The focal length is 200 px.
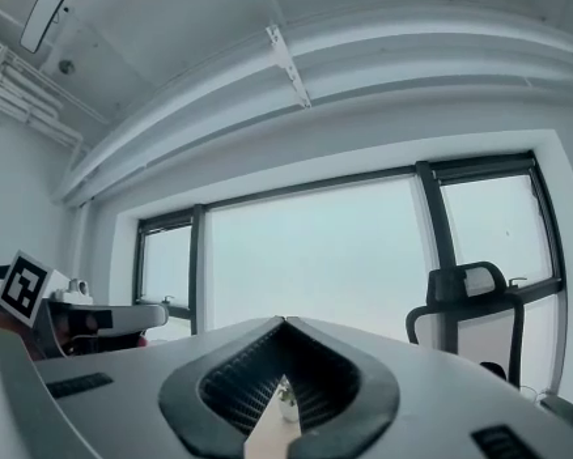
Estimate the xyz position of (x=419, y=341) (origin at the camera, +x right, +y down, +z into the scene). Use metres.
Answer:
(0.522, 0.458, 0.643)

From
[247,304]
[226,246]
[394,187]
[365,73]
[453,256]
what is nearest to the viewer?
[365,73]

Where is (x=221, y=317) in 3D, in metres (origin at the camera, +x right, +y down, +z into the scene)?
(-0.451, 0.613, 1.297)

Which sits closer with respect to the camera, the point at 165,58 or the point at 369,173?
the point at 369,173

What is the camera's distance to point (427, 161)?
96.3 centimetres

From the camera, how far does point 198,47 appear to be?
1256 millimetres

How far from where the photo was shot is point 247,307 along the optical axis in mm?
1247

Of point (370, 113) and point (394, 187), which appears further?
point (394, 187)

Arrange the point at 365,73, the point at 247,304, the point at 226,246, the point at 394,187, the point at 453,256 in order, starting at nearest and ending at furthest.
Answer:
the point at 365,73, the point at 453,256, the point at 394,187, the point at 247,304, the point at 226,246

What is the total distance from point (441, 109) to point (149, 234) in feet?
7.85

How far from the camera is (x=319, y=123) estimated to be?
958 millimetres

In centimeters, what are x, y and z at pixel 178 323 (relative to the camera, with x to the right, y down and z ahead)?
(-85.3, 75.3, 139.6)

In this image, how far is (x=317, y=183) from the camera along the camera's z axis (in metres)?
1.20

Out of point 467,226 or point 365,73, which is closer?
point 365,73

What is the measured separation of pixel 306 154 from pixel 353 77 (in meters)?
0.42

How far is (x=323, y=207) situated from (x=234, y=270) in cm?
72.7

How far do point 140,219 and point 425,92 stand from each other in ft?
7.83

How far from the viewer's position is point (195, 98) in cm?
73.3

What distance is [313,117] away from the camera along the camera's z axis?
942 millimetres

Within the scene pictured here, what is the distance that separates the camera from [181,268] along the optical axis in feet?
4.85

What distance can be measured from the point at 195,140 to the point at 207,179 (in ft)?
0.81

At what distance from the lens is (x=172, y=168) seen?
1305mm

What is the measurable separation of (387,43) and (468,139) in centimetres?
62.6
